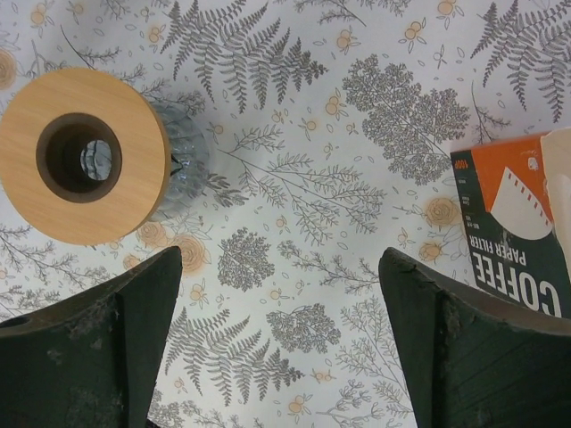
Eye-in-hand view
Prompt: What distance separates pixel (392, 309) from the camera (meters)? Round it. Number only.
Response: 0.14

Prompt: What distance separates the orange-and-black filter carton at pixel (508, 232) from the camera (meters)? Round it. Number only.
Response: 0.26

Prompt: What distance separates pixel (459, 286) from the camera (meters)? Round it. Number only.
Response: 0.10

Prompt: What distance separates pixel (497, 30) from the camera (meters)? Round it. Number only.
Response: 0.31

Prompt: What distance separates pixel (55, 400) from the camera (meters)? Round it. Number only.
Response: 0.07

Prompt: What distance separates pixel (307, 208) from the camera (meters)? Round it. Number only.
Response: 0.34

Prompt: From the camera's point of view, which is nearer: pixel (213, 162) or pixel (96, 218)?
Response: pixel (96, 218)

